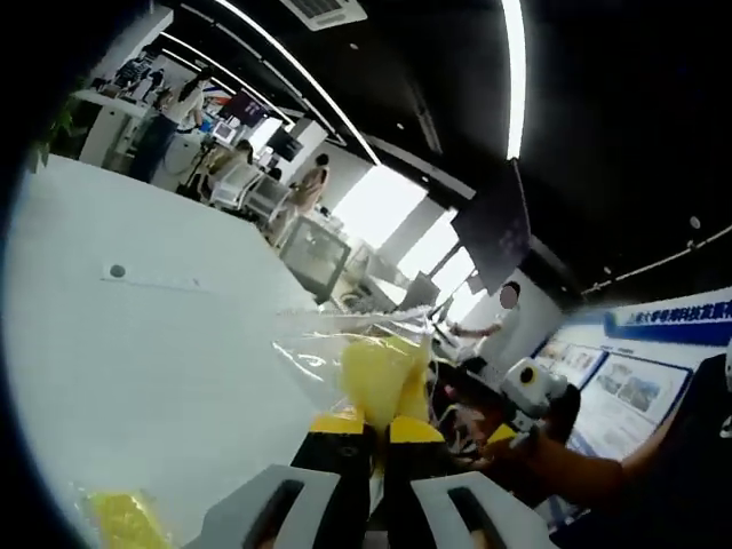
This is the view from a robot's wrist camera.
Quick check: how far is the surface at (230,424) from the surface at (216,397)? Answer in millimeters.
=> 49
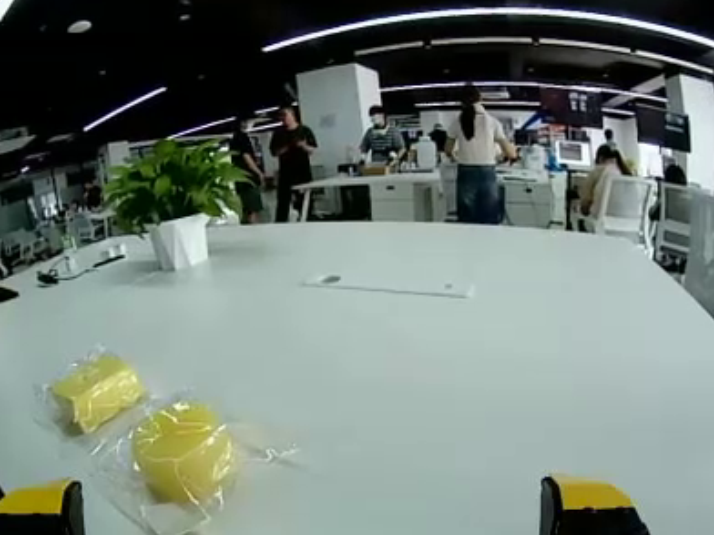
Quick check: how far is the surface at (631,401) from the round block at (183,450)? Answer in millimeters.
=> 407
